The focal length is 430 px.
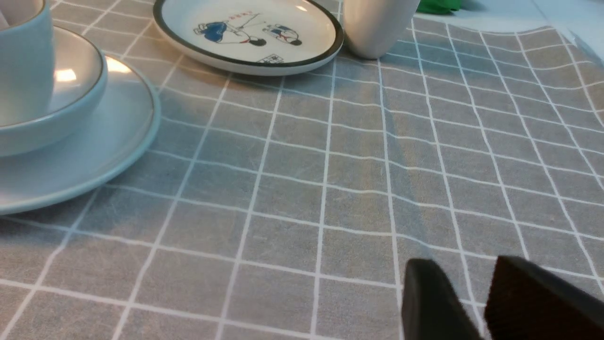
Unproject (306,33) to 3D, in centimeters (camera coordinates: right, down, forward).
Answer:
(-0.5, -15.7, 46.8)

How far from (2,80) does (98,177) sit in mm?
70

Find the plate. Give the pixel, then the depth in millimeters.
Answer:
(104,156), 278 millimeters

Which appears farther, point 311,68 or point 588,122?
point 588,122

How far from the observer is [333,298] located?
0.811 feet

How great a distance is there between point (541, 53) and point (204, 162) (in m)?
0.473

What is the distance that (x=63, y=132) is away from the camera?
25.1 cm

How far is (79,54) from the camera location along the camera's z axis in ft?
0.964

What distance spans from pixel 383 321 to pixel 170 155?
18.4 cm

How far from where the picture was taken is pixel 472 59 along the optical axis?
20.48 inches

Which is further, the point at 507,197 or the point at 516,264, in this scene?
the point at 507,197

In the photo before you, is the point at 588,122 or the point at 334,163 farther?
the point at 588,122

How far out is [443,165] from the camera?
36.0 centimetres

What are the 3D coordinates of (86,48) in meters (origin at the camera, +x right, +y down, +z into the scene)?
(-0.152, -0.087, 0.291)

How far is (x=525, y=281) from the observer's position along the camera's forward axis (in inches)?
3.73

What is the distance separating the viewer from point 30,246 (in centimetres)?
23.6

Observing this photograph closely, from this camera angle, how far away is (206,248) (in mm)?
256

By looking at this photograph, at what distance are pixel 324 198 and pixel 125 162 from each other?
0.133 meters
